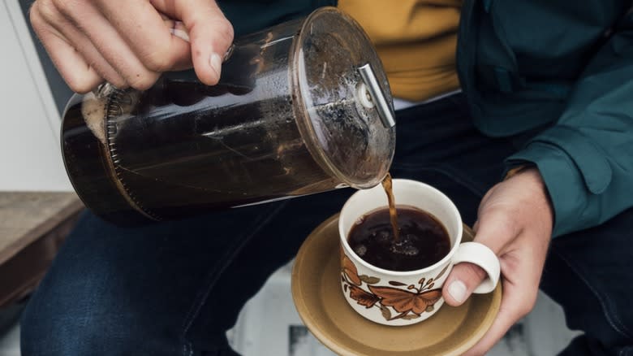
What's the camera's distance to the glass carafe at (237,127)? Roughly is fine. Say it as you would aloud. twenty-one inches
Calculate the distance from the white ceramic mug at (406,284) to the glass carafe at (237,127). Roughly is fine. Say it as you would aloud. six inches
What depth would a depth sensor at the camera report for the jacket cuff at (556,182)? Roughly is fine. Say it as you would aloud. twenty-six inches
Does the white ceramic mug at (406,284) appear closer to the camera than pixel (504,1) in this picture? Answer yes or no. yes
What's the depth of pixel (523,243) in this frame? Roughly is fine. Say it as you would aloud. twenty-five inches
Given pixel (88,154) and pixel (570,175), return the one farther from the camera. pixel (570,175)
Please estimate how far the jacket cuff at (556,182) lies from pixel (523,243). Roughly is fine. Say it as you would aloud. two inches
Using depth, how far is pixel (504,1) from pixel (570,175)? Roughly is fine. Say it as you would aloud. six inches
